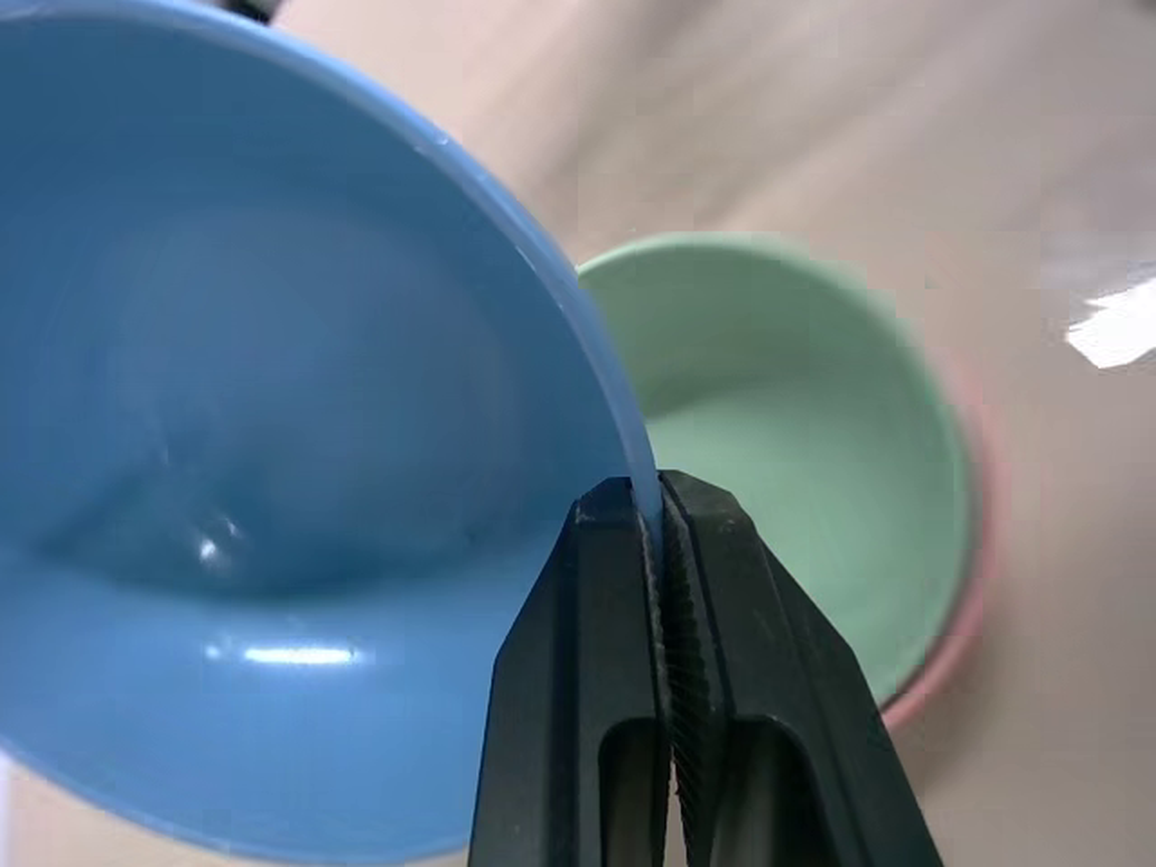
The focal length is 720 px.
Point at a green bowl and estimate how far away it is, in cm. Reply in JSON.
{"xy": [795, 436], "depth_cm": 22.3}
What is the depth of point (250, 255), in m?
0.115
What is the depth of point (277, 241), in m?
0.112
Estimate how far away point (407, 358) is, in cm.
12.0
